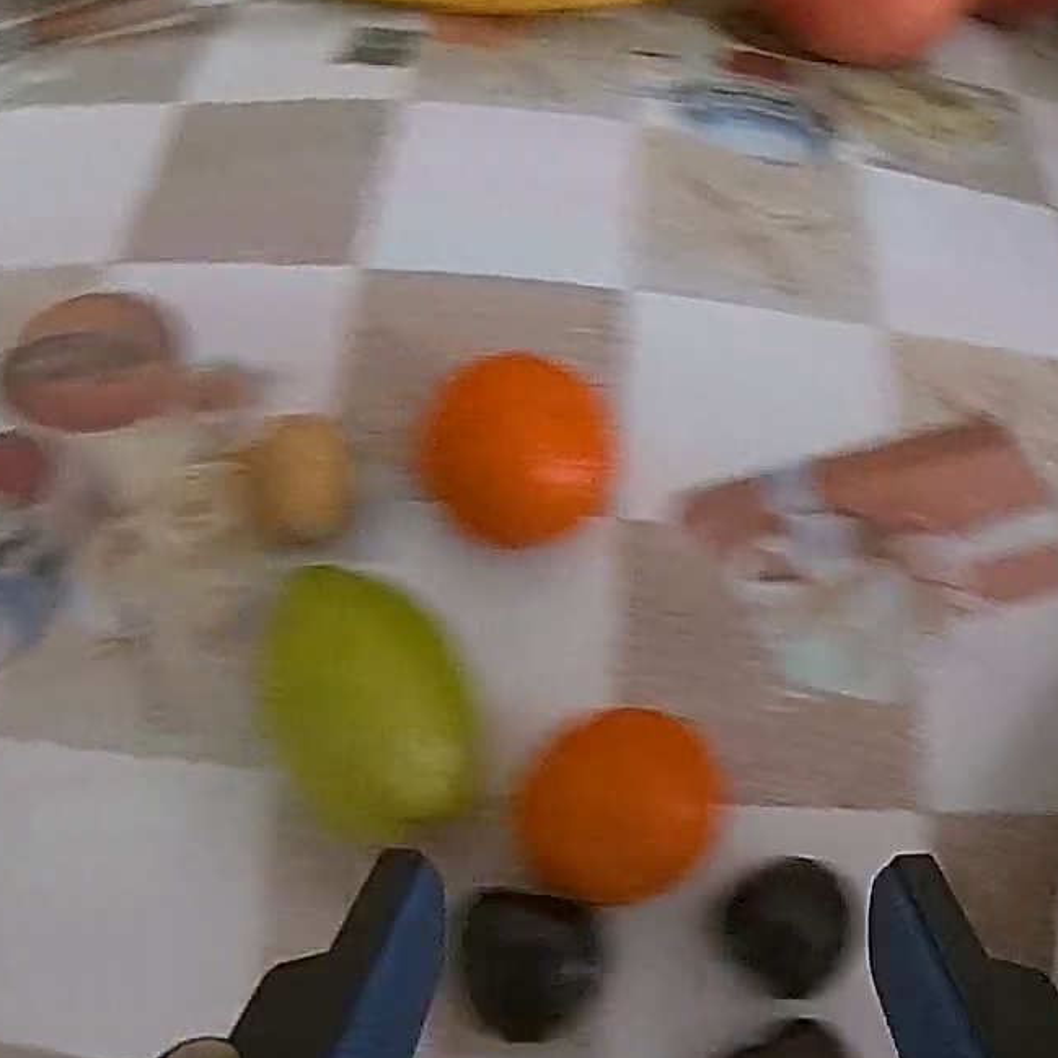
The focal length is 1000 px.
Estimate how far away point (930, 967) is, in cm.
9.2
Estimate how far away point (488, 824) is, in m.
0.188
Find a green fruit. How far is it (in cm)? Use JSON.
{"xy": [362, 685], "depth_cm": 15.9}
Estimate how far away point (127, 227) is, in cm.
22.4
